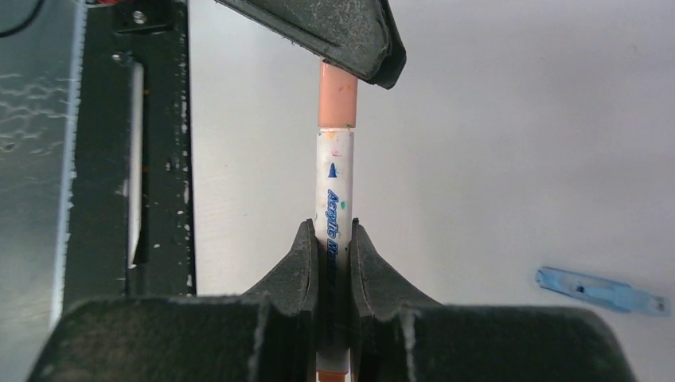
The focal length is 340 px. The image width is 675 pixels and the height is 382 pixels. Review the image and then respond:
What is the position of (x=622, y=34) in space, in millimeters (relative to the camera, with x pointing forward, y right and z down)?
(407, 338, -187)

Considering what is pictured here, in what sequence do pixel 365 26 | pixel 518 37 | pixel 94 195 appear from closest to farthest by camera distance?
pixel 365 26
pixel 94 195
pixel 518 37

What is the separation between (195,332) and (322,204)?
0.085m

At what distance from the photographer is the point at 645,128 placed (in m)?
0.370

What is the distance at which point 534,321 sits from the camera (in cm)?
3.3

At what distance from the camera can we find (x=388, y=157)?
1.187ft

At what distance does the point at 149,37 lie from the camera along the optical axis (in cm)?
40.6

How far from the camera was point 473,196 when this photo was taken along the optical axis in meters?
0.349

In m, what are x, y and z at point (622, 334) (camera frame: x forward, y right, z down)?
(0.310, 0.257, 0.131)

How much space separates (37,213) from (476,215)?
17.36 inches

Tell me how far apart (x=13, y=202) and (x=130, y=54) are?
19.8 centimetres

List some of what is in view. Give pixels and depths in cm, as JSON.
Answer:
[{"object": "salmon cap", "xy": [339, 94], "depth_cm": 11.3}, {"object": "pen", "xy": [334, 212], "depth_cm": 11.6}]

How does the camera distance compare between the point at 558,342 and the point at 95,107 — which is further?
the point at 95,107

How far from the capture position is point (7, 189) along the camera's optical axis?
1.144ft

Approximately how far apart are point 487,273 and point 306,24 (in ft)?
0.978

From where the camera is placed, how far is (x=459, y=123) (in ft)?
1.224

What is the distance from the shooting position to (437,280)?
1.064 ft

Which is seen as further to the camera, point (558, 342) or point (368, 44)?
point (368, 44)
